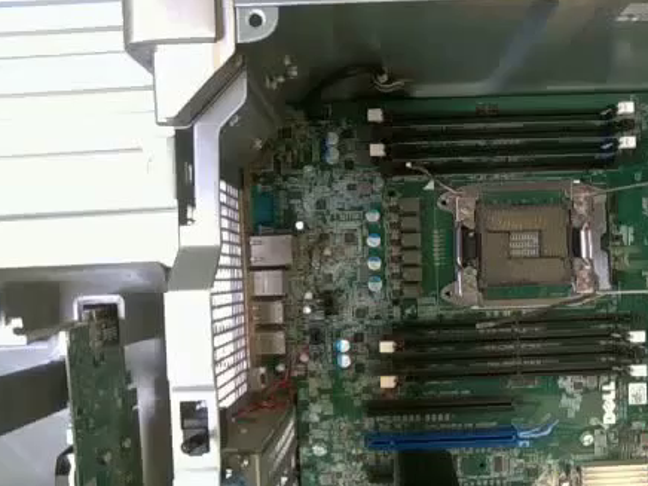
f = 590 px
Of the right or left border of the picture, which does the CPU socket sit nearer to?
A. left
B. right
B
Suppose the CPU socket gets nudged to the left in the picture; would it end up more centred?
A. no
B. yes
B
